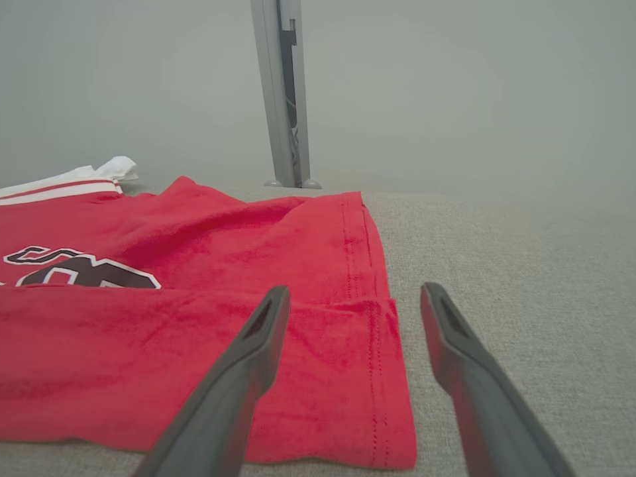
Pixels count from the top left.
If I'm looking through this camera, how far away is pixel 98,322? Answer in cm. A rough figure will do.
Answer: 18
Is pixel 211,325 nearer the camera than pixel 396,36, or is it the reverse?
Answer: pixel 211,325
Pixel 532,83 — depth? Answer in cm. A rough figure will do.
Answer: 49
